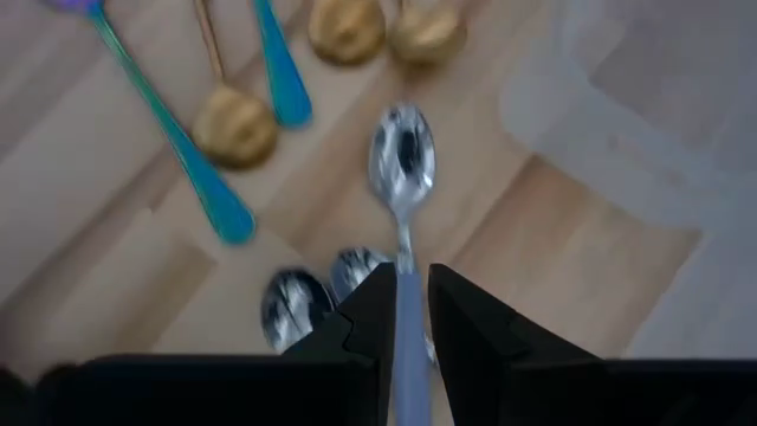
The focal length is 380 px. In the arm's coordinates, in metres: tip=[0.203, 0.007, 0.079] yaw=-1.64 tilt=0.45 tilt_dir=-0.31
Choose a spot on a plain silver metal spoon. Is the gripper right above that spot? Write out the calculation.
Plain silver metal spoon: at (402, 160)
Where the gripper would land: (383, 268)
Error right in the image ≈ 0.007 m
Error up in the image ≈ 0.053 m
Image right, in the arm's axes = (cos(yaw), sin(yaw)) = (cos(-1.64), sin(-1.64)) = (-0.069, -0.998)
Image up, in the arm's axes = (-sin(yaw), cos(yaw)) = (0.998, -0.069)
Move = error right × image right + error up × image up = 0.007 × (-0.069, -0.998) + 0.053 × (0.998, -0.069) = (0.052, -0.011) m
Goal = tip + move = (0.203, 0.007) + (0.052, -0.011) = (0.255, -0.004) m
Length of the move = √(0.052² + (-0.011)²) = 0.053 m
Lined up (within 0.02 m)? 0.053 ≥ 0.02, so no
